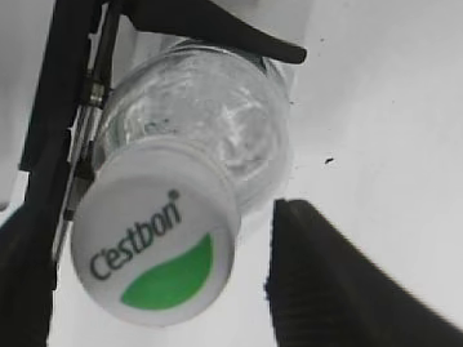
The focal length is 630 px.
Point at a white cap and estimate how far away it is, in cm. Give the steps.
Location: (157, 217)
Edge pixels: (117, 315), (199, 151)
Apparent size = √((199 − 117)² + (315 − 151)²) = 183 px
Physical size ≈ 3.5 cm
Depth = focal length × physical size ÷ apparent size = 630 × 3.5 ÷ 183 = 12.0 cm
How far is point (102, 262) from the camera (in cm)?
12.0
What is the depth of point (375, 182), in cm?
30.9
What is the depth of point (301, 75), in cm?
29.6
